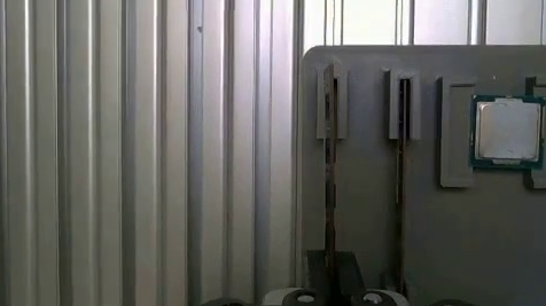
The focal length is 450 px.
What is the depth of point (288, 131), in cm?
25.6
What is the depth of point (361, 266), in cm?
24.9
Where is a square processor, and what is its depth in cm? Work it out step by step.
Pixel: (506, 140)
Opposite edges: (506, 167), (508, 96)
Size in the image = sqrt((508 - 506)^2 + (167 - 96)^2) = 71 px
Real size: about 3.6 cm
Distance from the camera = focal length * real size / size in the image = 450 * 3.6 / 71 = 22.8 cm
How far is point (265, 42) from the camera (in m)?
0.26
